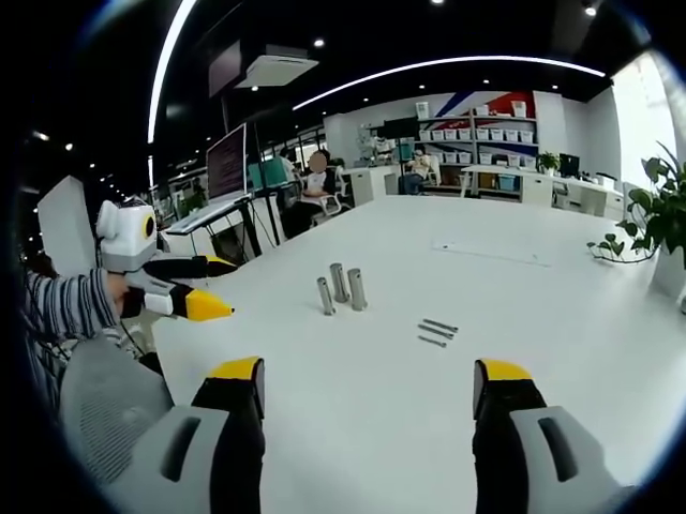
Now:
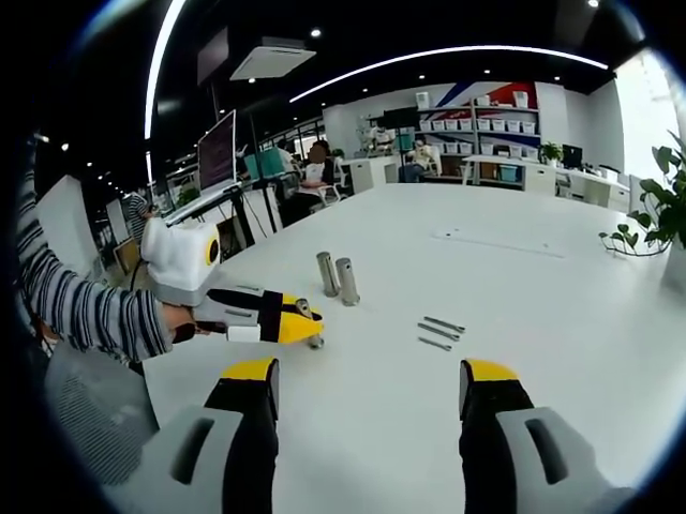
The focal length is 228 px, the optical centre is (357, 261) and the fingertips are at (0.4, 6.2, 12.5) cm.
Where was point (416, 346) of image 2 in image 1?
[417, 346]
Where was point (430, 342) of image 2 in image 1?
[428, 340]
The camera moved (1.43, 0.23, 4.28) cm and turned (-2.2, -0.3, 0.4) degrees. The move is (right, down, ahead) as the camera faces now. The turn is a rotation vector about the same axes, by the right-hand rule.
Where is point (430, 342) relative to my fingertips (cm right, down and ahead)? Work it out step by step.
Match in image 1: (428, 340)
Lens distortion: too large to triangulate
Estimated depth ≈ 22.7 cm
Right of the camera ≈ 7.9 cm
Down from the camera ≈ 8.7 cm
From the fingertips = (right, down, depth) - fingertips = (7.9, 8.7, 22.7) - (0.4, 6.2, 12.5) = (7.5, 2.5, 10.2) cm
Would closing now pinch that exact spot? no
